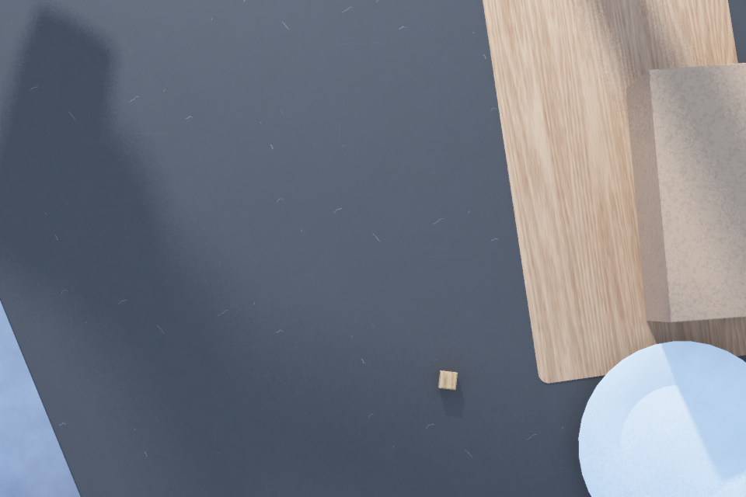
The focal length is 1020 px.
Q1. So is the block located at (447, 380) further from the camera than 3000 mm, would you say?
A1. No

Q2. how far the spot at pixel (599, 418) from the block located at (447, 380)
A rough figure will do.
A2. They're about 165 mm apart.

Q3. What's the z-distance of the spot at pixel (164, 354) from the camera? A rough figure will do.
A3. Close to 1089 mm.

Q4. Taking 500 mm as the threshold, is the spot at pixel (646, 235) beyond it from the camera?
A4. Yes

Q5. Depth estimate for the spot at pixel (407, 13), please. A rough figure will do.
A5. The spot at pixel (407, 13) sits about 1107 mm away.

